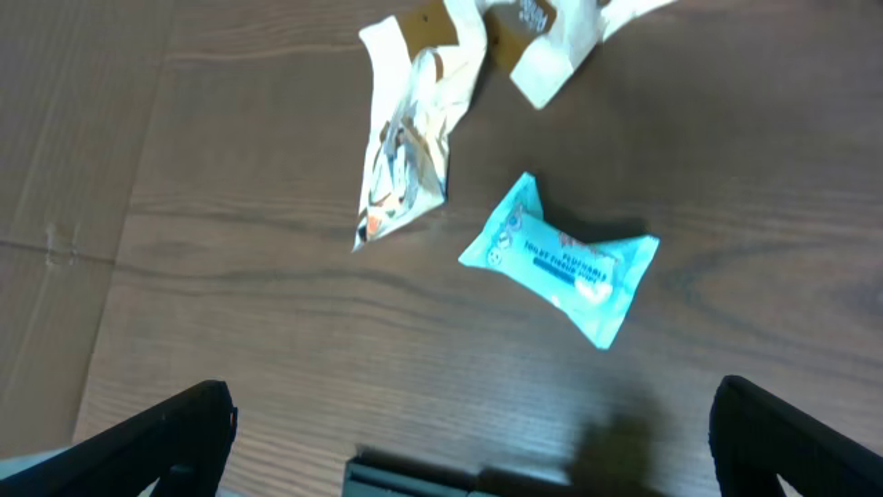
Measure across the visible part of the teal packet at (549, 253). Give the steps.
Physical span ≈ 11.7 cm
Opposite edges: (487, 222), (634, 296)
Span in the image = √((634 − 487)² + (296 − 222)²) = 165 px
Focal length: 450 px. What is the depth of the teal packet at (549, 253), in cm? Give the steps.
Depth = focal length × physical span ÷ span in the image = 450 × 11.7 ÷ 165 = 31.9 cm
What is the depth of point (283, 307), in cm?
43.2
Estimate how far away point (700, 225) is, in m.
0.330
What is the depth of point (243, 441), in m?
0.419
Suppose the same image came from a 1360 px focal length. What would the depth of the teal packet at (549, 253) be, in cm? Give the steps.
Depth = focal length × physical span ÷ span in the image = 1360 × 11.7 ÷ 165 = 96.4 cm
